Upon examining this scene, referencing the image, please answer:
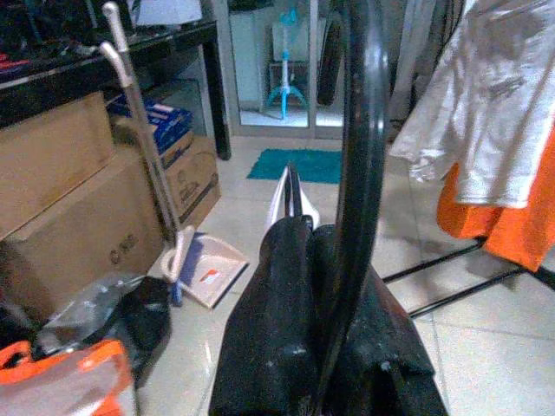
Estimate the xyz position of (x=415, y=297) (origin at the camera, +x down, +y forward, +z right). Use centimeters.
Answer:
(26.5, 105.4, 40.8)

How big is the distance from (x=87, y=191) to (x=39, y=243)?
175 millimetres

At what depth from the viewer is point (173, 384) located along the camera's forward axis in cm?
89.1

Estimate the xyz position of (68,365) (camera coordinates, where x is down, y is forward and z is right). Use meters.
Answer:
(0.269, 0.609, -0.361)

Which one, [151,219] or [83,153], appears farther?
[151,219]

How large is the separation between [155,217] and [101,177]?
272 millimetres

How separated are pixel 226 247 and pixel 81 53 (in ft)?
2.317

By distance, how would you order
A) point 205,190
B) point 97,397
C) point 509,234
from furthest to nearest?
point 205,190 > point 509,234 > point 97,397

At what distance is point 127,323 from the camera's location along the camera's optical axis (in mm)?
882

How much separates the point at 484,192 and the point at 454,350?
44.3 centimetres

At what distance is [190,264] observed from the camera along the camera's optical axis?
1170 millimetres

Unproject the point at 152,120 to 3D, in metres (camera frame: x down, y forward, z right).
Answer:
(-0.288, 1.156, -0.414)

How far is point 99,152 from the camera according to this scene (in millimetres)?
1002

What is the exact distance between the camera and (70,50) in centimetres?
89.2

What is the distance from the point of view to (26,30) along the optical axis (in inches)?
36.45

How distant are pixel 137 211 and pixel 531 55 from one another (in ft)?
3.433

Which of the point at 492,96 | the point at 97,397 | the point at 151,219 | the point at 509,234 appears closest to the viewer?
the point at 97,397

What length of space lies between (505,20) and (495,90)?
0.129m

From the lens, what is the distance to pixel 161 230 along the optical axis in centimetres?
125.1

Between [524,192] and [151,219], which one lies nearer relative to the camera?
[524,192]

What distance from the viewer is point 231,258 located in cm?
124.7

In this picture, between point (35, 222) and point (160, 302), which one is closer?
point (35, 222)

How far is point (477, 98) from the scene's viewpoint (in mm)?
753
